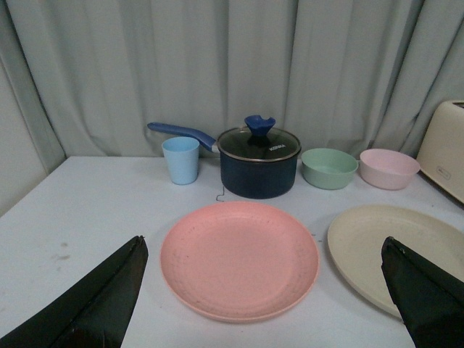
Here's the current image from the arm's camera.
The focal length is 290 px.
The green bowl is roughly 10.3 centimetres across.
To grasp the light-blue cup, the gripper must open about 6.5 centimetres.
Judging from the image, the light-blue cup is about 10.2 centimetres long.
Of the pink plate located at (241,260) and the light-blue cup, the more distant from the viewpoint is the light-blue cup.
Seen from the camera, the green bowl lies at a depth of 67.3 centimetres.
